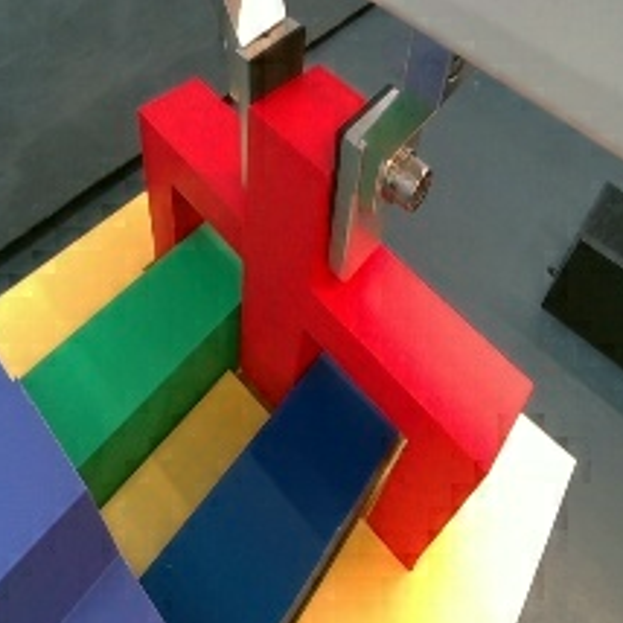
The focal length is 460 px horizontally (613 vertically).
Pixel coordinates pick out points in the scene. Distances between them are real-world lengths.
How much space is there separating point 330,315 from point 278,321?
30mm

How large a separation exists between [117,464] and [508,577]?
0.487 ft

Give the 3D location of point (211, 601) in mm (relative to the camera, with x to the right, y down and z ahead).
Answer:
(-29, 63, 131)

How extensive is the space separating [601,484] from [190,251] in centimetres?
24.1

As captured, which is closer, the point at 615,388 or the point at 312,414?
the point at 312,414

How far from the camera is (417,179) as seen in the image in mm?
110

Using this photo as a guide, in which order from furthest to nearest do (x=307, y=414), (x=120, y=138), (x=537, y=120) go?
1. (x=537, y=120)
2. (x=120, y=138)
3. (x=307, y=414)

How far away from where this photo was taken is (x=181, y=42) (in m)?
0.355

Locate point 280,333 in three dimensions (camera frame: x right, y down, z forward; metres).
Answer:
(-0.011, 0.006, 0.161)

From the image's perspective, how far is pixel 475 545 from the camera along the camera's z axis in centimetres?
18.0

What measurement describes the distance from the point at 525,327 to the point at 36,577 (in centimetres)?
29.8

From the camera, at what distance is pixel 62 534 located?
0.096 meters

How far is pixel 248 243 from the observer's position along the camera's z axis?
5.85 inches

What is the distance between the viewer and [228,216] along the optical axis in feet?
0.496

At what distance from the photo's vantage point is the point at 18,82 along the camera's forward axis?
28.0 centimetres

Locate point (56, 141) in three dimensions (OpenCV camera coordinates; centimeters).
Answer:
(-17.3, -8.7, 29.5)

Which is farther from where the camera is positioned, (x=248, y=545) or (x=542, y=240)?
(x=542, y=240)

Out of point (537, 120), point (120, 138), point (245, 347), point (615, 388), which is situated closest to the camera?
point (245, 347)

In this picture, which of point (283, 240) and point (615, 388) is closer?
point (283, 240)

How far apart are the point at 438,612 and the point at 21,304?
202 mm

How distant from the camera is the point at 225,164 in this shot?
0.156m

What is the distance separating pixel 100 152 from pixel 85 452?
0.718ft

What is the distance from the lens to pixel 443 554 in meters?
0.177
